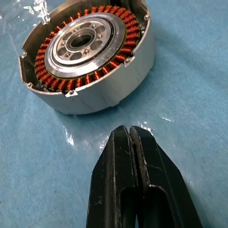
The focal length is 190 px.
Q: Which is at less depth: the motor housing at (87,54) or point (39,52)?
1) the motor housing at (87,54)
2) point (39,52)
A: 1
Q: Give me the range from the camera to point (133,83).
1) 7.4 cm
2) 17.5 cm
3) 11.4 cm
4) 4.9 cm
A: 3
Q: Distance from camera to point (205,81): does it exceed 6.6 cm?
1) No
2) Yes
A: 2
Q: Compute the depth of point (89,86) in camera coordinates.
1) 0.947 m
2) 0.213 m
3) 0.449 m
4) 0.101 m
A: 4
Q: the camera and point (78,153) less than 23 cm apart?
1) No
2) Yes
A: 2
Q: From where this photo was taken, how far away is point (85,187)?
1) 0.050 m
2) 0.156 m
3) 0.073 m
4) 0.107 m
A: 4
